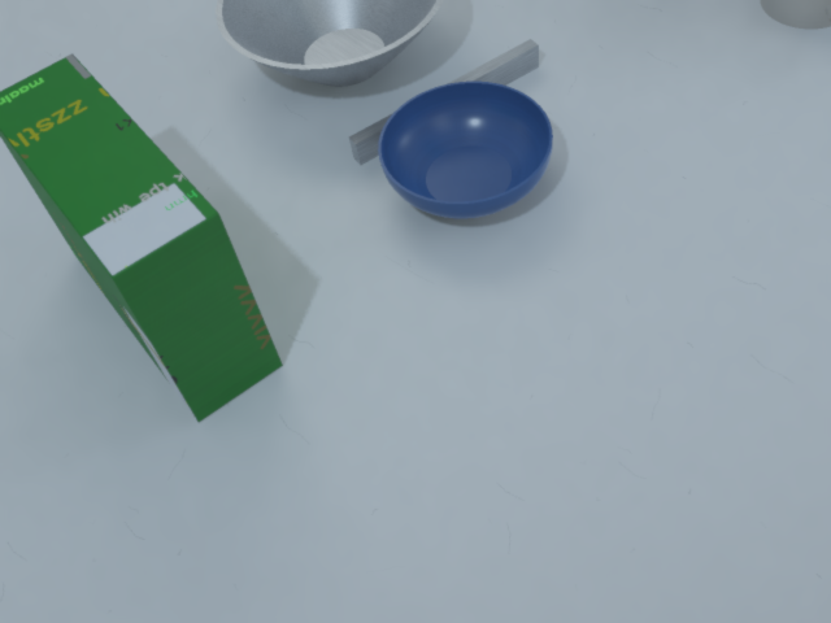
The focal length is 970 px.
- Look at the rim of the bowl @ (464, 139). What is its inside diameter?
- 100 millimetres.
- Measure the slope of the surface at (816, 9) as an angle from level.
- 83 deg.
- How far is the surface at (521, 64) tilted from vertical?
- 0 deg.
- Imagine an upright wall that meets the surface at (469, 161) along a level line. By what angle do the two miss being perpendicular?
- 0 deg.
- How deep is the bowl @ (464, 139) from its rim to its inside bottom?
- 31 millimetres.
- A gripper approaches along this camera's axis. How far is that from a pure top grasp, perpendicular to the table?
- 37 deg.
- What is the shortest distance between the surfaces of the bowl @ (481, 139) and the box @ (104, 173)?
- 111 millimetres.
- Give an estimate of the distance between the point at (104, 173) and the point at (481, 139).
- 247 millimetres.
